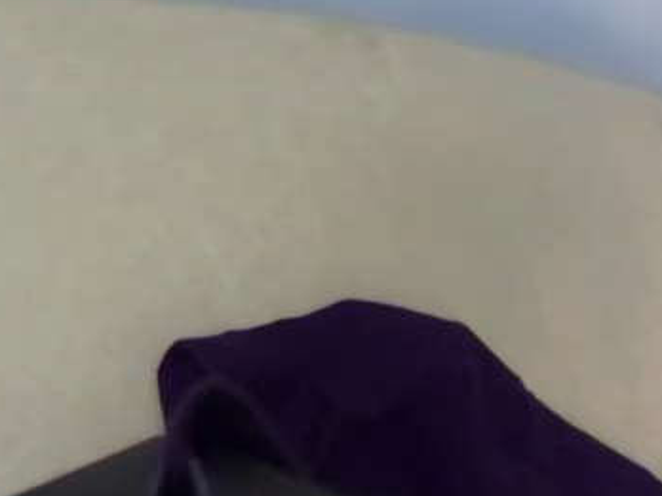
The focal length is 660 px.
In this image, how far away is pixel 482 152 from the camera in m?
0.406

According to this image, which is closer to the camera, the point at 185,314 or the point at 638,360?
the point at 185,314

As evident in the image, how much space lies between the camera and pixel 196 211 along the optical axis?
12.23 inches

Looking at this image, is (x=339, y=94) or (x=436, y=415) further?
(x=339, y=94)

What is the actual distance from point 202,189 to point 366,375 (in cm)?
12.0

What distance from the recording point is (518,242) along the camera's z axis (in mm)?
380

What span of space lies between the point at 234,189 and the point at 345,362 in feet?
0.340

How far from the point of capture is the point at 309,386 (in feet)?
0.898

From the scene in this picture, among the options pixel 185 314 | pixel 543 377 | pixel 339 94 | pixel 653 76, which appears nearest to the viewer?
pixel 185 314

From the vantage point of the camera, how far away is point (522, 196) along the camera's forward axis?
401 mm

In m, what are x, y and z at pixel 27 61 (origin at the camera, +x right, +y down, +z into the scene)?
(-0.160, -0.105, 0.320)

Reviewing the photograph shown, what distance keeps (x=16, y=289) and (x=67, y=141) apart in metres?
0.085

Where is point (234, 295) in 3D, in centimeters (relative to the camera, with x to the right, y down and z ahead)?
(-4.4, 2.2, 29.6)

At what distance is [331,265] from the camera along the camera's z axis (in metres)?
0.324

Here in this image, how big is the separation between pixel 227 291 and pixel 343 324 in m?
0.055

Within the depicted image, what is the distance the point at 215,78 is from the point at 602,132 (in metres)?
0.300

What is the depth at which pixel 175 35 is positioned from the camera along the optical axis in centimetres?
36.6

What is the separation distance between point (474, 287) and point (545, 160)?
0.428ft

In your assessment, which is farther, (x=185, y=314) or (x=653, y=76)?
(x=653, y=76)

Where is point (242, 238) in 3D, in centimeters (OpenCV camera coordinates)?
(-4.2, -0.5, 31.2)

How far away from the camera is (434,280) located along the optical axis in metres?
0.342

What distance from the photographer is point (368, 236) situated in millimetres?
340

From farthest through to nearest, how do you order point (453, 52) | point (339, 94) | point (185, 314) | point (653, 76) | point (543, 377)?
point (653, 76) > point (453, 52) > point (339, 94) > point (543, 377) > point (185, 314)
